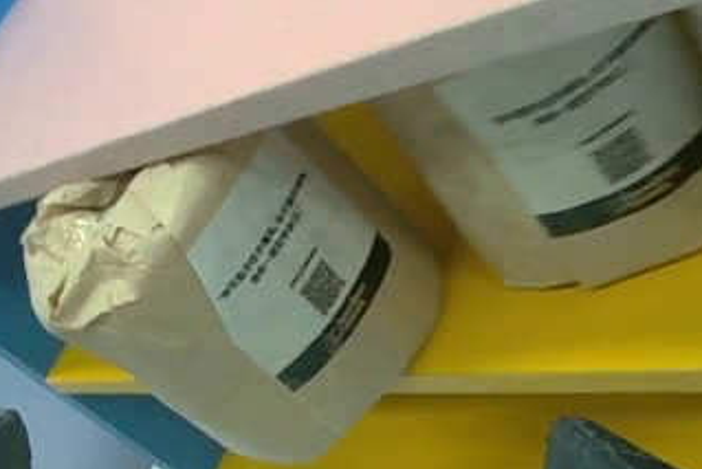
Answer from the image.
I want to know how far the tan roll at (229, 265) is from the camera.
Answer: 292 mm
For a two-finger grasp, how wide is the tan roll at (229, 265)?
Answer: 117 mm
